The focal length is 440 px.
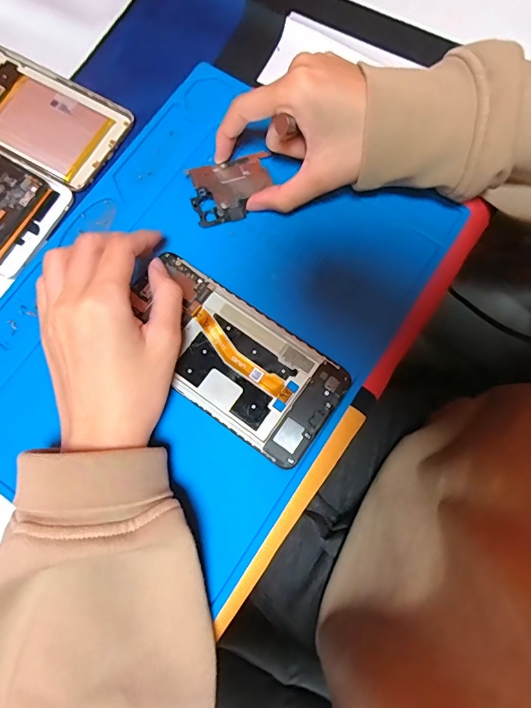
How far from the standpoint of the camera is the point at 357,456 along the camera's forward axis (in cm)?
46.3

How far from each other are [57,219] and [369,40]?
0.272 meters

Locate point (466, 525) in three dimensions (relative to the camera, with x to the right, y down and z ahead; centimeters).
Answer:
(16.0, 13.6, 35.1)

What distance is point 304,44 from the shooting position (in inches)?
13.21

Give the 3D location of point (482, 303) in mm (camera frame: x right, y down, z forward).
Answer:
(262, -61, 529)

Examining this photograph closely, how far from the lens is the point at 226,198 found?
0.302 metres

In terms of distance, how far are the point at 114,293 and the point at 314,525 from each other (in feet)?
1.157

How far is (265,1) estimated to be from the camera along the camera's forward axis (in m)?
0.340

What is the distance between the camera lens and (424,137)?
254mm

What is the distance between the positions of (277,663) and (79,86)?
620 millimetres

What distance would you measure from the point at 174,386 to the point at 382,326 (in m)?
0.139

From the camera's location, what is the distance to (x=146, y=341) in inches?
9.38

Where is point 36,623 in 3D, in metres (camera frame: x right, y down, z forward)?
(-0.108, 0.127, 0.209)

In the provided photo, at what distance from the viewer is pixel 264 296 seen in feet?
0.946

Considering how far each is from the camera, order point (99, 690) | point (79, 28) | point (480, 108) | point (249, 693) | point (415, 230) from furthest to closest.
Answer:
point (249, 693) → point (79, 28) → point (415, 230) → point (480, 108) → point (99, 690)

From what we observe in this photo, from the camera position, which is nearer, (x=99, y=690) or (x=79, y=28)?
(x=99, y=690)

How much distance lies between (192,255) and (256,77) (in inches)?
6.09

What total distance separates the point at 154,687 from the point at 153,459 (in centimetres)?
10.7

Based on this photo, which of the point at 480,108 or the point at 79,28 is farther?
the point at 79,28

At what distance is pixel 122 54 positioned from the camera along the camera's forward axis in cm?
34.0

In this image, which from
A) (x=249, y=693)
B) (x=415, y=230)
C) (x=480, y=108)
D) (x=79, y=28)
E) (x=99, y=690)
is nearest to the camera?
(x=99, y=690)

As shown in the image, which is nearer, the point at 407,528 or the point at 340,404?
the point at 340,404

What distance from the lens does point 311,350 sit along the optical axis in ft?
0.908
